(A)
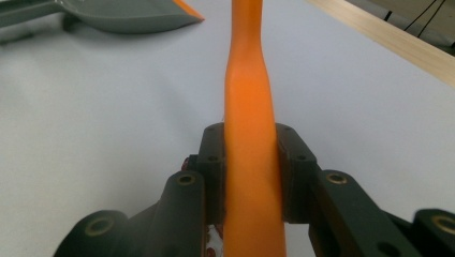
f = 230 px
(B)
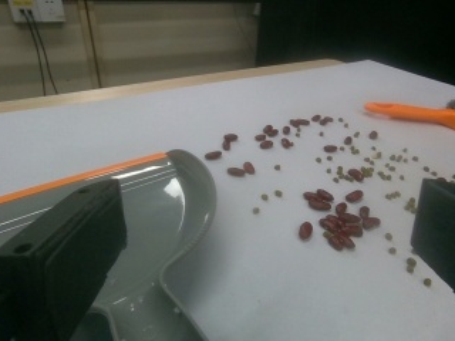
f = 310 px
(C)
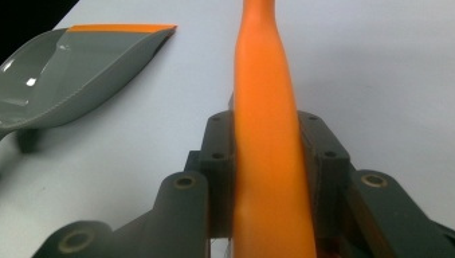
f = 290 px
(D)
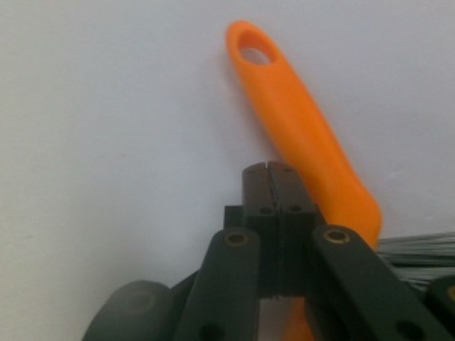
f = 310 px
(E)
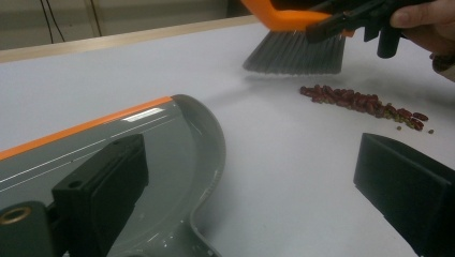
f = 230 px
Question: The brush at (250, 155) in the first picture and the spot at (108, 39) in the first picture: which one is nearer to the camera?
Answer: The brush at (250, 155) in the first picture

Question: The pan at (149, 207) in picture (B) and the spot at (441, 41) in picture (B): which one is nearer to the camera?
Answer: The pan at (149, 207) in picture (B)

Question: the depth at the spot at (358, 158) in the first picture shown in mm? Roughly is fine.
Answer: Approximately 199 mm

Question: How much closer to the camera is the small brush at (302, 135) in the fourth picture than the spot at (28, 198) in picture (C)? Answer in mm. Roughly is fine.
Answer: 126 mm

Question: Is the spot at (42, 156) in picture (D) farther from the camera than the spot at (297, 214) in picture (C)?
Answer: Yes

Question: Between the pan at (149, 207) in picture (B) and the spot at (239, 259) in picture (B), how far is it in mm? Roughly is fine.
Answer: Approximately 79 mm

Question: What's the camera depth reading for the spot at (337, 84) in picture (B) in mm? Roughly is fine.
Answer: Approximately 508 mm

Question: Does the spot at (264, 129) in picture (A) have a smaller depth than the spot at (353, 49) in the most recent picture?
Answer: Yes

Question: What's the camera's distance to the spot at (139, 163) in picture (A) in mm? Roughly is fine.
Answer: Approximately 189 mm

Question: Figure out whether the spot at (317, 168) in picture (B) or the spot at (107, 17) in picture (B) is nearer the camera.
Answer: The spot at (317, 168) in picture (B)

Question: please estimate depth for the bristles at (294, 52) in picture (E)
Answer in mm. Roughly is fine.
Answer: Approximately 294 mm

